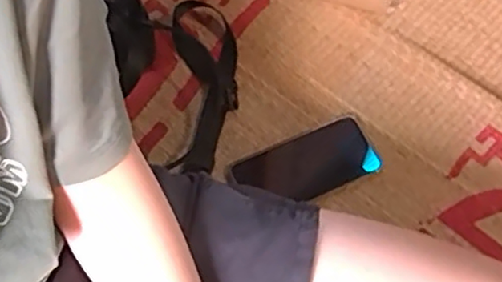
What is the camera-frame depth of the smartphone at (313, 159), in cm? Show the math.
Edges: (230, 182), (360, 126)
Real size across the view ≈ 15.7 cm
Apparent size = √((360 − 230)² + (182 − 126)²) = 142 px
Focal length ≈ 630 px
Distance from the camera = focal length × real size / apparent size = 630 × 15.7 / 142 = 69.7 cm
